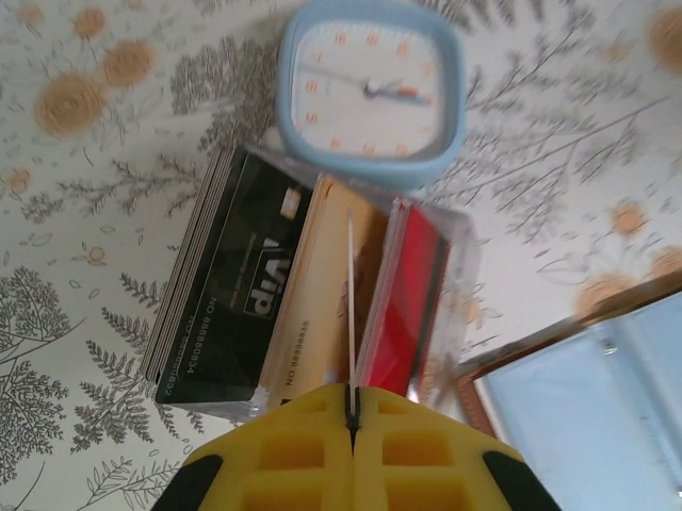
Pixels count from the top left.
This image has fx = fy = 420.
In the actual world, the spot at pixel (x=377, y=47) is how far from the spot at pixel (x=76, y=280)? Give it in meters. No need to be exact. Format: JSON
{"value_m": 0.20}
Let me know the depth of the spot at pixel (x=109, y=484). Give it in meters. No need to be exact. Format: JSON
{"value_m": 0.20}
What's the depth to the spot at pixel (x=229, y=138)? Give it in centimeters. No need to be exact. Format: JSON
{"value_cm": 24}
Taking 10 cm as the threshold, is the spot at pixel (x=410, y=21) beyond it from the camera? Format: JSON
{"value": true}
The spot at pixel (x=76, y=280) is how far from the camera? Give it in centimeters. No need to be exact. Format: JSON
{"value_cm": 22}
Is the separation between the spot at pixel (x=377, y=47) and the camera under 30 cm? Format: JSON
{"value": true}
